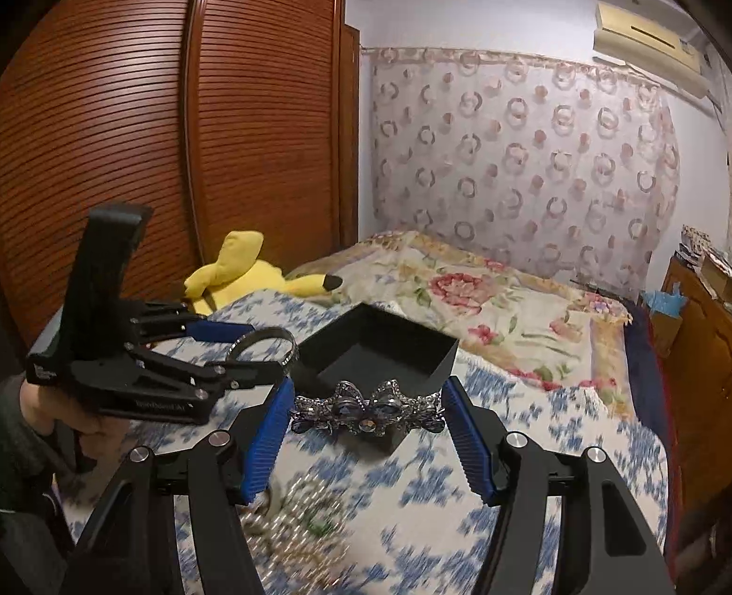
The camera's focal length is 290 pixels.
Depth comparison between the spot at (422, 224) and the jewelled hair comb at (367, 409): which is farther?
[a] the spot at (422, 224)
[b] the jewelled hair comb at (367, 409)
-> a
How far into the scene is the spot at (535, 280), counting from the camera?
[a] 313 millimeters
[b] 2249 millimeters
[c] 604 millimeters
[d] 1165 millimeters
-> d
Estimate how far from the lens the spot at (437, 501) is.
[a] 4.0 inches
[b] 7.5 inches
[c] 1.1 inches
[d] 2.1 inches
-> b
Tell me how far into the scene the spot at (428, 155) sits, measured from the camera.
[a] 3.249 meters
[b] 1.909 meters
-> b
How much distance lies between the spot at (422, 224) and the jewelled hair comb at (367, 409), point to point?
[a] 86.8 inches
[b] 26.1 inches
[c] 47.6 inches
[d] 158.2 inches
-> a
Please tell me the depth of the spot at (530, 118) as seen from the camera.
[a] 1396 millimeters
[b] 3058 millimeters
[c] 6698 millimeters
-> a
